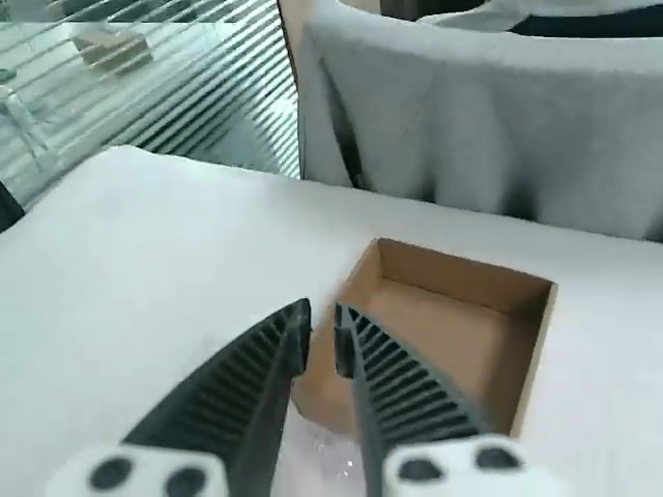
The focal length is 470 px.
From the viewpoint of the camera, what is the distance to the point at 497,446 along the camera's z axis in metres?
0.077

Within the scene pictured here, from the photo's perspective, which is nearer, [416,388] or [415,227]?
[416,388]

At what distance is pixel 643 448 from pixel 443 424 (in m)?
0.317

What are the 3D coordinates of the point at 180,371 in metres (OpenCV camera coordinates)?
(-0.141, 0.107, 0.412)

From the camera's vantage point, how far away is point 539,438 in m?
0.334

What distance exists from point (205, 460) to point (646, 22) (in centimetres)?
52.1

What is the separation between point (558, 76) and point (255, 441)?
0.378 meters

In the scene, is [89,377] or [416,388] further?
[89,377]

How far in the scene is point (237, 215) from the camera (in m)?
0.561

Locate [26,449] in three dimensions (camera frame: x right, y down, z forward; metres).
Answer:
(-0.255, 0.163, 0.377)

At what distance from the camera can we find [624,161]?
1.269 feet

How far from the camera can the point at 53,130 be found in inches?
28.21

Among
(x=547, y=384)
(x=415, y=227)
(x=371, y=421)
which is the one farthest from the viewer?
(x=415, y=227)

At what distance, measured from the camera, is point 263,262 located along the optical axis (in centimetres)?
49.6

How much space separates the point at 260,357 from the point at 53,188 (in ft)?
2.216

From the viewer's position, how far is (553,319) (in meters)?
0.403

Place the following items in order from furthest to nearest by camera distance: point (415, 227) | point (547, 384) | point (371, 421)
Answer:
point (415, 227)
point (547, 384)
point (371, 421)

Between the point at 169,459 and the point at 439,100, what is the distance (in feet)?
1.341

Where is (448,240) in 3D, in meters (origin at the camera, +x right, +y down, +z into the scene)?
(0.111, -0.009, 0.487)

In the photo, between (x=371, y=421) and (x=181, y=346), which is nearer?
(x=371, y=421)

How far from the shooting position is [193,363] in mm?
415

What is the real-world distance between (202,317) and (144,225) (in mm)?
184

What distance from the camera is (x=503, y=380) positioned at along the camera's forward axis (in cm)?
37.0
